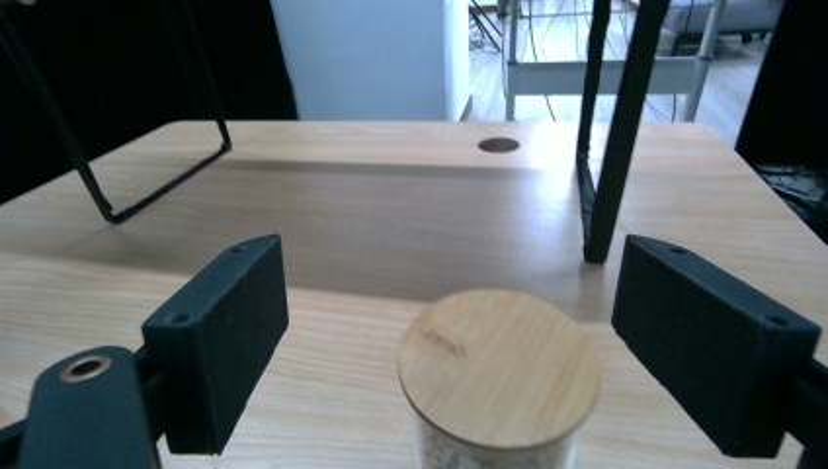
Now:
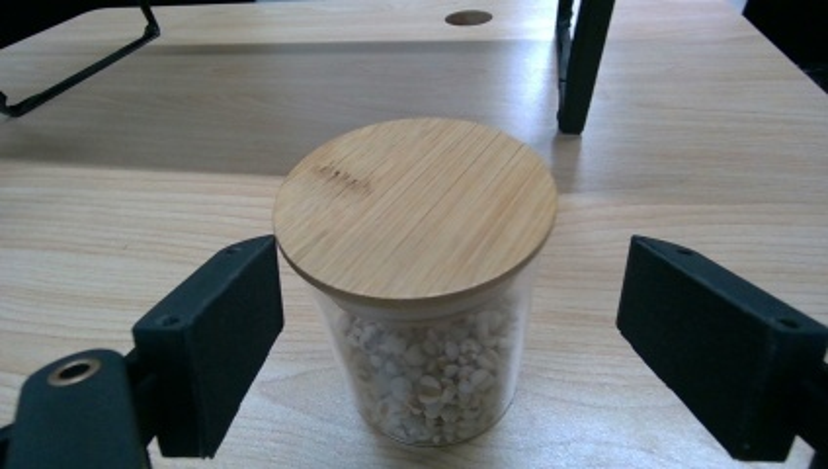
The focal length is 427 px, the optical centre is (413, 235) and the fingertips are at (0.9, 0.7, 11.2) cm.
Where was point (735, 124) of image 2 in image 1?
[737, 255]
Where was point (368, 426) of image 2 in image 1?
out of view
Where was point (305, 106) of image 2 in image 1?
[362, 224]
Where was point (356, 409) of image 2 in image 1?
out of view
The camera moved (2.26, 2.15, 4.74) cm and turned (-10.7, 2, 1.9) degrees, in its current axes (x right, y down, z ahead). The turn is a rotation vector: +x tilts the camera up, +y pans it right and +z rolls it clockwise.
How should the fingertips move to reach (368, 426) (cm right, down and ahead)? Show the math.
In image 1: out of view, so can't triangulate
Estimated depth ≈ 14.6 cm
Right of the camera = (x - centre x) × depth / focal length = (368 - 413) × 14.6 / 427 = -1.5 cm
Down from the camera = (y - centre y) × depth / focal length = (426 - 235) × 14.6 / 427 = 6.5 cm
From the fingertips = (right, down, depth) - fingertips = (-1.5, 6.5, 14.6) - (0.9, 0.7, 11.2) = (-2.4, 5.8, 3.4) cm
Is that point where the fingertips would close? no
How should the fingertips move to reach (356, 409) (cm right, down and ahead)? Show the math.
In image 1: out of view, so can't triangulate
Estimated depth ≈ 14.7 cm
Right of the camera = (x - centre x) × depth / focal length = (356 - 413) × 14.7 / 427 = -2.0 cm
Down from the camera = (y - centre y) × depth / focal length = (409 - 235) × 14.7 / 427 = 6.0 cm
From the fingertips = (right, down, depth) - fingertips = (-2.0, 6.0, 14.7) - (0.9, 0.7, 11.2) = (-2.9, 5.3, 3.5) cm
Is that point where the fingertips would close? no
